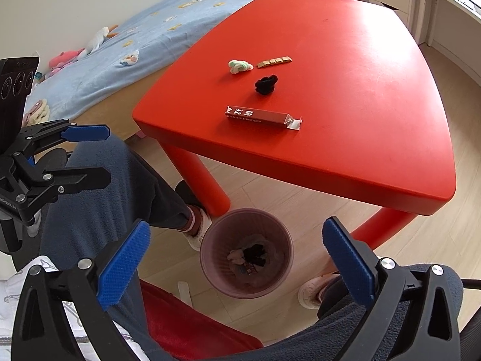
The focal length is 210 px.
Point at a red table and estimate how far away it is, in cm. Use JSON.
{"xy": [352, 132], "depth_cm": 21.3}
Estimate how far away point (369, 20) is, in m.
0.371
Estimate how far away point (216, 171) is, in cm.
80.9
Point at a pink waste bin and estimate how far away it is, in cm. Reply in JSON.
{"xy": [246, 252], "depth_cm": 59.2}
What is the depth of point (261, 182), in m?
0.739
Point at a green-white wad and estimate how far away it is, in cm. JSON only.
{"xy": [240, 66], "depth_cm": 31.0}
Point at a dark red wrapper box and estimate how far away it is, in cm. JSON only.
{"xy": [262, 117], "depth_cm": 23.6}
